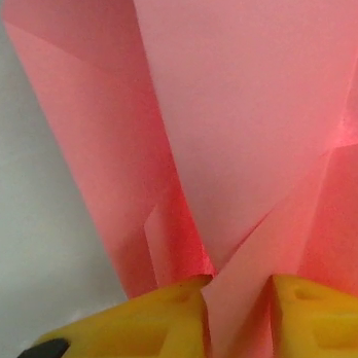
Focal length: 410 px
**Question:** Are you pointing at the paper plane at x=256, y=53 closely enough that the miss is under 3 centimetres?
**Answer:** no

